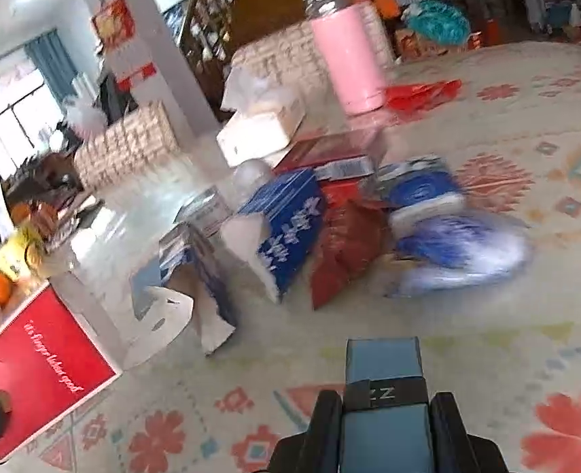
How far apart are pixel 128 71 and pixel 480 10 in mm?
2647

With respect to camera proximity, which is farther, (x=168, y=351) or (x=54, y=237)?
(x=54, y=237)

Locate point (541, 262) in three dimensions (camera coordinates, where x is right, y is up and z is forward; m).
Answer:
(0.145, -0.012, 0.212)

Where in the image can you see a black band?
(385, 394)

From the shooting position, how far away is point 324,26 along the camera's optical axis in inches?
18.85

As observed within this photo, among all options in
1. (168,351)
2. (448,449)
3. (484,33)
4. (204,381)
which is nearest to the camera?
(448,449)

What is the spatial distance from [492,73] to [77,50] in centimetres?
607.4

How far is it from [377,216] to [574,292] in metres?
0.131

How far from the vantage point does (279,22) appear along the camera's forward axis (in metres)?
3.520

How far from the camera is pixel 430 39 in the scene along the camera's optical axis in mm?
2278

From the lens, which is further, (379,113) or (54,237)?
(54,237)

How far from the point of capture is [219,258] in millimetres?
394

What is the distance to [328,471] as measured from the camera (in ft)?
0.271

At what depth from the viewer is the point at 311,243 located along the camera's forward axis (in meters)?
0.325

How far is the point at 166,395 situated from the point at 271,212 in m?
0.152

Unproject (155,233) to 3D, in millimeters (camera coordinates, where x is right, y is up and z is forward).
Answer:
(-182, 8, 543)

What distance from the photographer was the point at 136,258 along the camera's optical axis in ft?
1.656

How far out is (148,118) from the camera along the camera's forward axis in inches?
38.50
